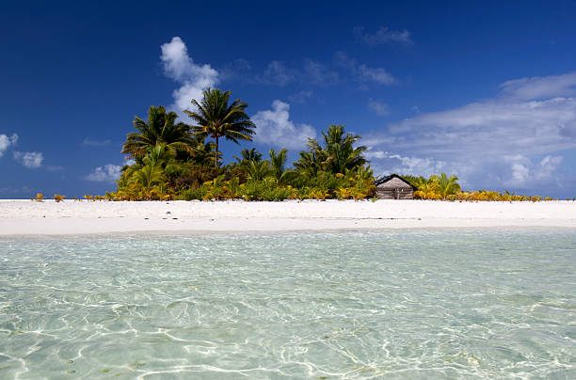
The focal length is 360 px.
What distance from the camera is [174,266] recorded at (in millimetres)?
5609

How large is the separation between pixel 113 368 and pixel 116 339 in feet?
1.78

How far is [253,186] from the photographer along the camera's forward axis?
1880 centimetres

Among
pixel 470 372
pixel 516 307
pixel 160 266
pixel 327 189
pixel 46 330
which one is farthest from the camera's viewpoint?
pixel 327 189

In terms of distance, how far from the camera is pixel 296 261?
19.7 ft

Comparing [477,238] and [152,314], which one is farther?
[477,238]

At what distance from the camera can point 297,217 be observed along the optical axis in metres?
13.8

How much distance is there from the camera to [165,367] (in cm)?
246

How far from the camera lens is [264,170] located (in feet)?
77.5

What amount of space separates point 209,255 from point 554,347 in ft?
16.9

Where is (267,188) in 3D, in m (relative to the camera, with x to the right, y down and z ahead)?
(-1.11, -0.08, 19.91)

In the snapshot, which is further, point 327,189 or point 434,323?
point 327,189

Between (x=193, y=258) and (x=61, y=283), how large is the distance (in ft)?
6.87

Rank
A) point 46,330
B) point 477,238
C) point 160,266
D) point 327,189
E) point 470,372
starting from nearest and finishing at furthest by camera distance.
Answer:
point 470,372 < point 46,330 < point 160,266 < point 477,238 < point 327,189

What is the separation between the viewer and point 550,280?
4.73 m

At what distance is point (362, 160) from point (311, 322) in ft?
110

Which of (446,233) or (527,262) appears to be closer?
(527,262)

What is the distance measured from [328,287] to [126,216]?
10998mm

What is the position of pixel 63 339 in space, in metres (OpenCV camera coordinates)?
(-1.83, 1.22, 2.95)

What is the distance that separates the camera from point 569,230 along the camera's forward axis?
10.9 metres

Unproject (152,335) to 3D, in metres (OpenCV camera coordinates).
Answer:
(-1.13, 1.21, 3.00)

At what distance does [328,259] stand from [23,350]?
444 cm

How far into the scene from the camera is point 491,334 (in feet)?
9.87
